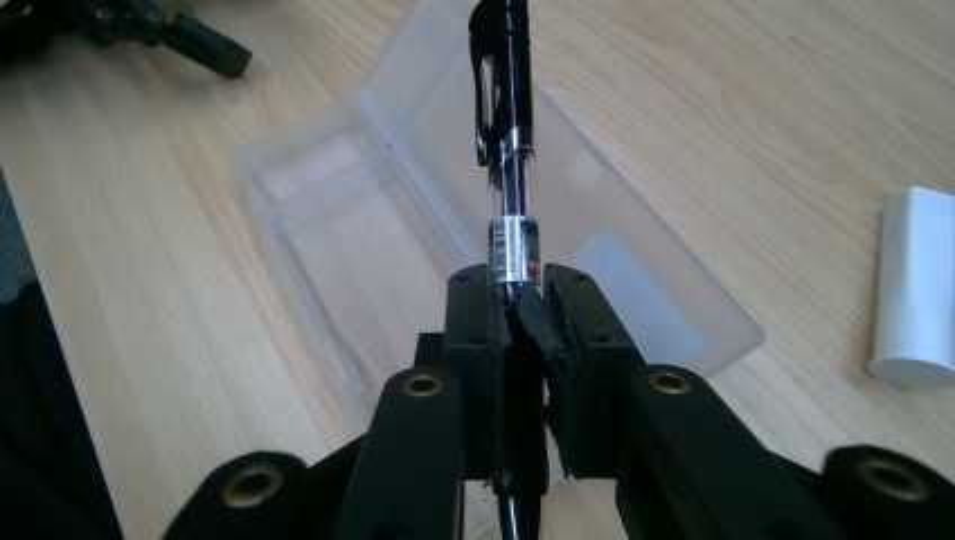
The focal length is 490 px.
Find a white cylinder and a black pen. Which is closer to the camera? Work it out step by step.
White cylinder: pixel (917, 284), depth ≈ 20.0 cm
Black pen: pixel (507, 147), depth ≈ 10.1 cm
Depths: 10.1 < 20.0
Closer: black pen
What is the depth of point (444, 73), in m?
0.229
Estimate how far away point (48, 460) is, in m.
0.282
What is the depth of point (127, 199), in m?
0.258
